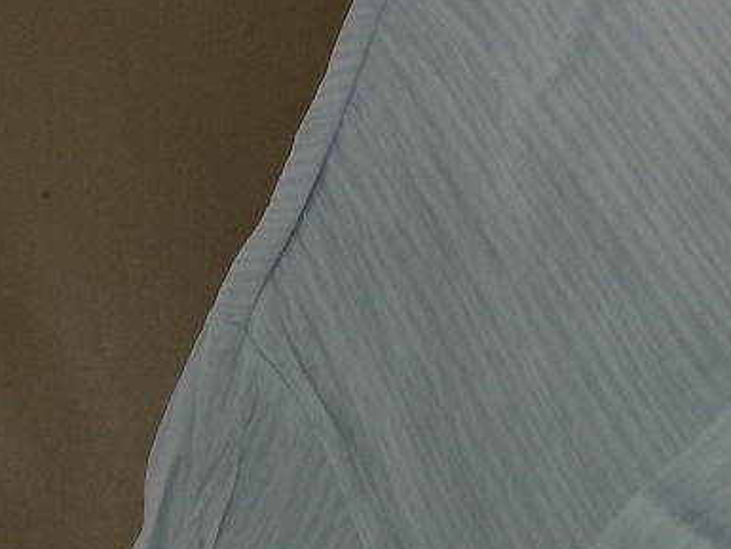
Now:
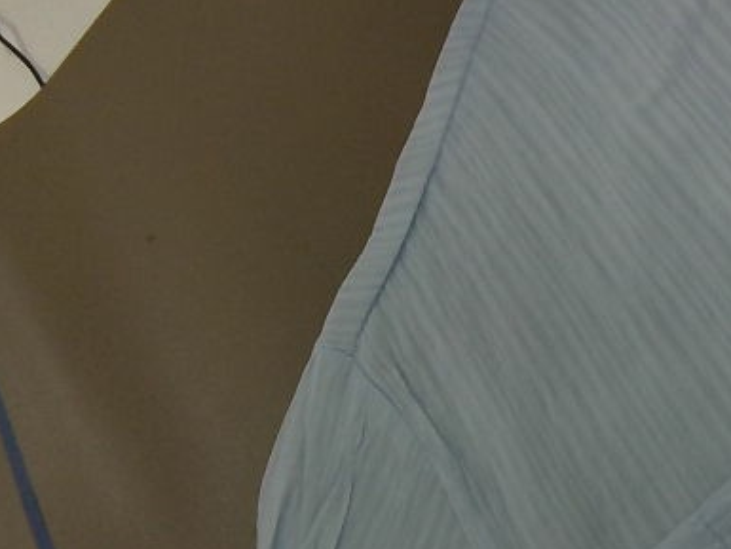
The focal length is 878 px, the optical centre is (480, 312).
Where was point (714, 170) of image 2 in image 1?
[608, 160]
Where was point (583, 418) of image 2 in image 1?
[469, 403]
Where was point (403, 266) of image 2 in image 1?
[299, 240]
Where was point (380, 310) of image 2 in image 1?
[275, 283]
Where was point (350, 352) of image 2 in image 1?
[243, 325]
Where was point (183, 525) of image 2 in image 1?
[70, 492]
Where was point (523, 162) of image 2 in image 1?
[422, 140]
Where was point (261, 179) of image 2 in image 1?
[159, 140]
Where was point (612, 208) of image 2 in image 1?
[507, 192]
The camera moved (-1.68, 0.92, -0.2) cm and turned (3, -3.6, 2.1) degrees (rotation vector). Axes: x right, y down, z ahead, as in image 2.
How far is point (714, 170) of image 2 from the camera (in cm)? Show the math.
Match in image 1: (608, 160)
Lens distortion: small
Without the rotation = (608, 160) rotated by (-3, 3.6, -2.1) degrees = (659, 200)
Shift in x = 659 - 714 = -55 px
Pixels from centre = 659 - 480 = 179 px
Depth = (focal length * move right - pixels from centre * move ahead) / shift = (878 * (-1.68) - 179 * (-0.2)) / (-55) = (-1475.04 - (-35.8)) / (-55) = -1439.24 / (-55) = 26.2 cm
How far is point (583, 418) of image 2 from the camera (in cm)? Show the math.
Match in image 1: (469, 403)
Lens distortion: small
Without the rotation = (469, 403) rotated by (-3, 3.6, -2.1) degrees = (529, 449)
Shift in x = 529 - 583 = -54 px
Pixels from centre = 529 - 480 = 49 px
Depth = (focal length * move right - pixels from centre * move ahead) / shift = (878 * (-1.68) - 49 * (-0.2)) / (-54) = (-1475.04 - (-9.8)) / (-54) = -1465.24 / (-54) = 27.1 cm
